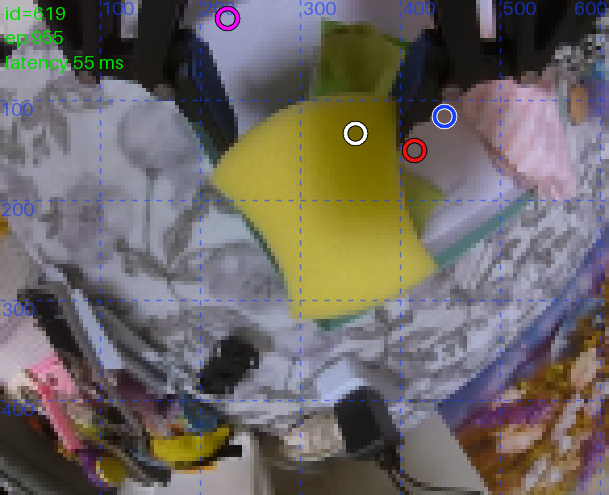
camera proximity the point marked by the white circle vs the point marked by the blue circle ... the point marked by the white circle
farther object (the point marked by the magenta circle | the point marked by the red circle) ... the point marked by the red circle
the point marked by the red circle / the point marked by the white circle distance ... 11 centimeters
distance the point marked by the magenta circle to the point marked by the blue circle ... 16 centimeters
